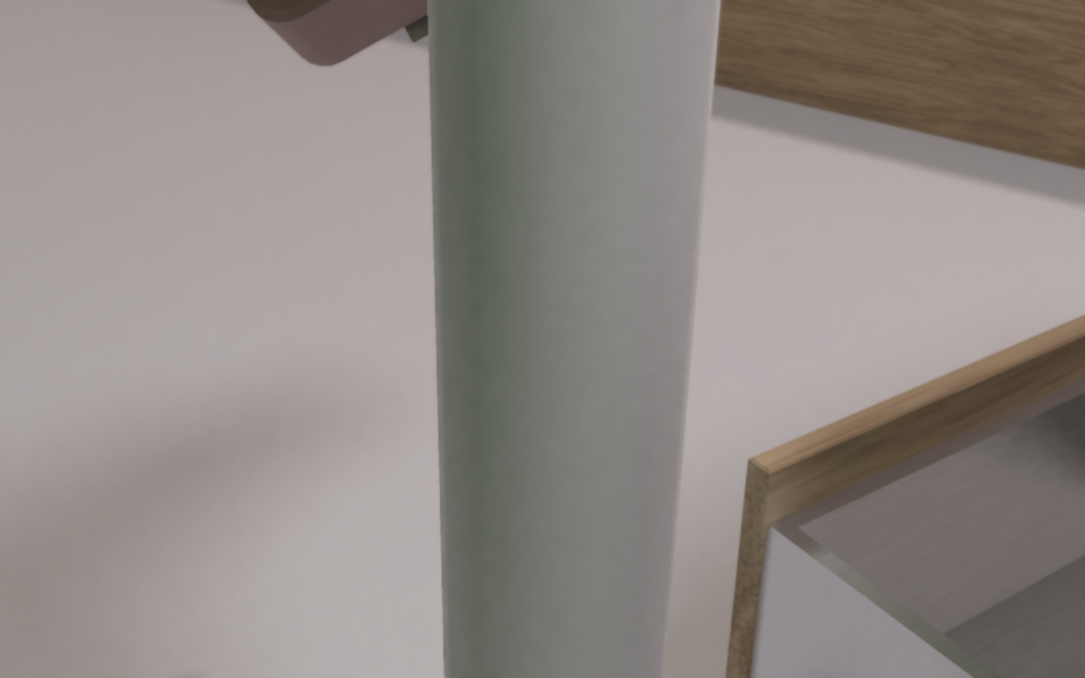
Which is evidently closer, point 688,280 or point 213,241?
point 688,280

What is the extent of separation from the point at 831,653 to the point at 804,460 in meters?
0.07

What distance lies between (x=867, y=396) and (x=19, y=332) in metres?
0.52

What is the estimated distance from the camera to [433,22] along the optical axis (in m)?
0.27

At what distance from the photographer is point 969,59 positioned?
3.908ft

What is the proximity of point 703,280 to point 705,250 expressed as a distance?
0.04m

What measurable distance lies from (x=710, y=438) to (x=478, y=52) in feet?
1.99

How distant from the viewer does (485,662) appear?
13.11 inches

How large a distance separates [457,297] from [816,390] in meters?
0.63

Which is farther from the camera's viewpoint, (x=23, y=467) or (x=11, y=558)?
(x=23, y=467)

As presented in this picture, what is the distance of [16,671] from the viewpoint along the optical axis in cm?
67.6

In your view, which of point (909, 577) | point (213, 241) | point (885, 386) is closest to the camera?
point (909, 577)

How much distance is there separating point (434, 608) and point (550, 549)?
1.378 ft

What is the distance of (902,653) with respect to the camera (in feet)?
1.73

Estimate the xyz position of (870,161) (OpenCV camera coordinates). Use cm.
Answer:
(26.1, -14.1, 118.7)

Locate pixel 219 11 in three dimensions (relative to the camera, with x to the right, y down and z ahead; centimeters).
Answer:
(-32.1, -32.5, 148.2)

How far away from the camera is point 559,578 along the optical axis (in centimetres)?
31.4

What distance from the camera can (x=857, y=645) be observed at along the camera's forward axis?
0.55 m

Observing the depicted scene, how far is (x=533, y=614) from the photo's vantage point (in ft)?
1.05

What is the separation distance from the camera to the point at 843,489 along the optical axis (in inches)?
23.31

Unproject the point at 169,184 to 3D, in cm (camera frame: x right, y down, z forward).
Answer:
(-28.2, -11.7, 112.9)

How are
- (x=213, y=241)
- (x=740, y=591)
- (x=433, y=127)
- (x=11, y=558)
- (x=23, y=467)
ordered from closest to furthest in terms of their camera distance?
(x=433, y=127)
(x=740, y=591)
(x=11, y=558)
(x=23, y=467)
(x=213, y=241)

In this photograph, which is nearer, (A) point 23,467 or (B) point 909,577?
(B) point 909,577
